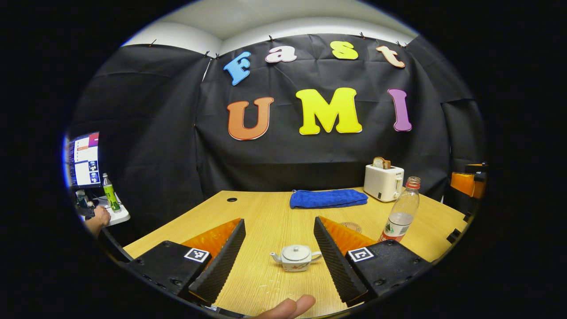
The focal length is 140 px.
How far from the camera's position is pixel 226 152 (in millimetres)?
800

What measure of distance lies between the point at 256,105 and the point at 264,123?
0.155 metres

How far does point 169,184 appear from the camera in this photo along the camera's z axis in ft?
2.129

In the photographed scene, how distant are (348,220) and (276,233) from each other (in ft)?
0.809

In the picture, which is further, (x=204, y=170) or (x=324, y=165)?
(x=204, y=170)

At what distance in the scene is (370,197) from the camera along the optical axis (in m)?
0.557

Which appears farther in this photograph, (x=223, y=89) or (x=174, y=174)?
(x=223, y=89)

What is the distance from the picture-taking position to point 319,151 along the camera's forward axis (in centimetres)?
71.4

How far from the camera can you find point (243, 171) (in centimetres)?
80.4

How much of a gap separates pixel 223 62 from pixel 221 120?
654mm

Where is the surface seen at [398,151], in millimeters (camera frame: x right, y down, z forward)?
(665, -68, 607)

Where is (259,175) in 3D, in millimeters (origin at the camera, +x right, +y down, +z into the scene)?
(-123, 89, 791)

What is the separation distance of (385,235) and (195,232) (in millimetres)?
510

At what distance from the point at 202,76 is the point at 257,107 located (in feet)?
2.112

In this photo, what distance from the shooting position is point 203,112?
81.7cm

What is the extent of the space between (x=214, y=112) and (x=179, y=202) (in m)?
0.702

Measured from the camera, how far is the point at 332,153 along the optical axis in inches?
27.56

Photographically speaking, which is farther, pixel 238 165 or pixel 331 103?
pixel 238 165

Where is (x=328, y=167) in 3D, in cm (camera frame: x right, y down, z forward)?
(24.5, 3.2, 71.3)

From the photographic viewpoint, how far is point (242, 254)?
0.899 feet

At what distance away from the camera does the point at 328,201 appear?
0.538m
